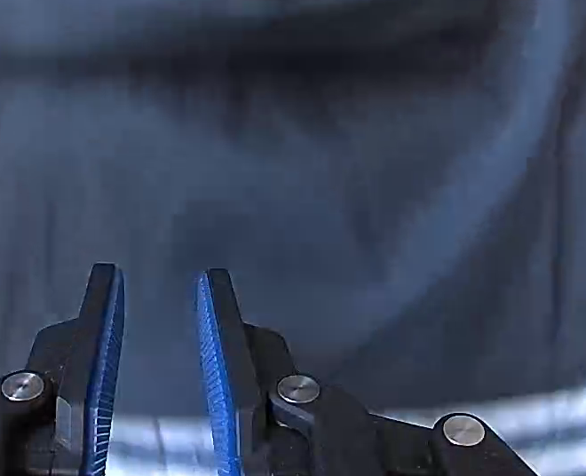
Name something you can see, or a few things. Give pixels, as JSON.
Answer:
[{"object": "dark grey pants", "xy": [202, 110]}]

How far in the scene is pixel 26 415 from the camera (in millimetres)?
69

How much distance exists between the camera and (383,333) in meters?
0.180

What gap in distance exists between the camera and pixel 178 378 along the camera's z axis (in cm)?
17.5

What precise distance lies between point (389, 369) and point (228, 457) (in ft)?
0.380

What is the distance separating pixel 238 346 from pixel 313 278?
0.089 meters

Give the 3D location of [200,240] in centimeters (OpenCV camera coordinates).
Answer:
(-2.9, 0.1, 17.3)

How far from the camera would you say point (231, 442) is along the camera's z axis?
75 mm

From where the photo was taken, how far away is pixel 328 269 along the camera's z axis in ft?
0.589

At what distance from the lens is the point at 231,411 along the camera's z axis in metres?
0.078

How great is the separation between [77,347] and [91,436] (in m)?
0.019

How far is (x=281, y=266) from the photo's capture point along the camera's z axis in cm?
17.7

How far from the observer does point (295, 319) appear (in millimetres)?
175

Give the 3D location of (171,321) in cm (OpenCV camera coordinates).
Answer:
(-3.8, 2.8, 17.2)

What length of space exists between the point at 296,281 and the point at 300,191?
30 millimetres
